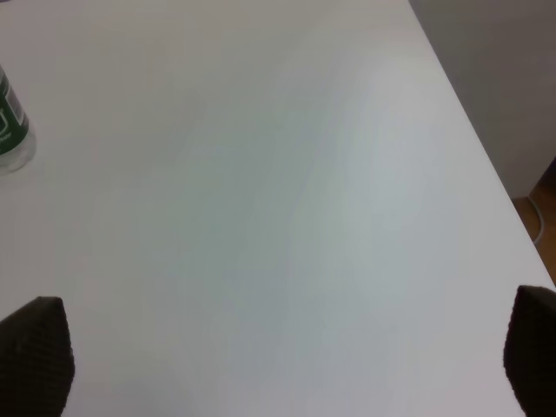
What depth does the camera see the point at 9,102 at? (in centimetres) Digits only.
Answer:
38.2
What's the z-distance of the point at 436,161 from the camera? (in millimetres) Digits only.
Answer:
470
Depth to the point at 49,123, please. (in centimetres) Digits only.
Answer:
45.3
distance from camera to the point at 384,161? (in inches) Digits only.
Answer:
18.3
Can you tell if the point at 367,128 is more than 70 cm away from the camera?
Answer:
nope
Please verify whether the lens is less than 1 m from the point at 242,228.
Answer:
yep
